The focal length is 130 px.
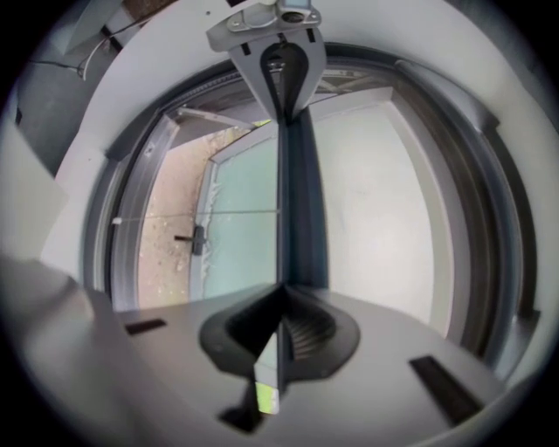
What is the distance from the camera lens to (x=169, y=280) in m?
1.055

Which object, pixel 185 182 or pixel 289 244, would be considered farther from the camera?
pixel 185 182

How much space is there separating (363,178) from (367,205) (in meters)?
0.066

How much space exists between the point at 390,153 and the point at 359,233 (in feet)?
0.693

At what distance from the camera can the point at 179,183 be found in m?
1.259

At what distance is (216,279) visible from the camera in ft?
1.382

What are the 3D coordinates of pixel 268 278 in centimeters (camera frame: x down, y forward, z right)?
(15.6, 32.6, -3.5)

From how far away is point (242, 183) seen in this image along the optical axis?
1.516 ft

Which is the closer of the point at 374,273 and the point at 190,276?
the point at 374,273

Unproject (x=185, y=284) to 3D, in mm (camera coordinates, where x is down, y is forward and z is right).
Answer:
(758, 1247, -1126)

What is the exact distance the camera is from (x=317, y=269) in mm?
107

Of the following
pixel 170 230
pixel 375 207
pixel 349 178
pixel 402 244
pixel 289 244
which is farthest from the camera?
pixel 170 230

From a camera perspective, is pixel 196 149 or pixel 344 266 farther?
pixel 196 149

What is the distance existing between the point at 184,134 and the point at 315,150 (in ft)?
2.242

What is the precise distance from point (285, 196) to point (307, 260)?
63mm

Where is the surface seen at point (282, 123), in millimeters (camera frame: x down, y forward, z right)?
(-126, 150, 1)

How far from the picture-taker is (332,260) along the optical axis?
0.865 ft

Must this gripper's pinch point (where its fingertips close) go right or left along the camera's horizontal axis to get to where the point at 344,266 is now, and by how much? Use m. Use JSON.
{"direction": "right", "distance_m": 0.137}

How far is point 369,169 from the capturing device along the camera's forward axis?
0.262 m

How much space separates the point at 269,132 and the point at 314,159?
406mm

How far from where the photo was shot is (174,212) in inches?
47.26

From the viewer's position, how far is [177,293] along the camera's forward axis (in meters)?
1.122

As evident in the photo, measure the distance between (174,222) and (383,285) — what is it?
169.1 centimetres

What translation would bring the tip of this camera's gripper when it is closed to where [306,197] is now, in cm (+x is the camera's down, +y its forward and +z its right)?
(-7.4, 1.6, 3.0)

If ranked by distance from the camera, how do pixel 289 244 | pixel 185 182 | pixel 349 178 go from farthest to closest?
pixel 185 182 > pixel 349 178 > pixel 289 244

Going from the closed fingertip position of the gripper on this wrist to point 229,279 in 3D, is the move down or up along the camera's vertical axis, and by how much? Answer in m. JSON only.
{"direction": "down", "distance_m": 0.145}

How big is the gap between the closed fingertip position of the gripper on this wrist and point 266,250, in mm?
245
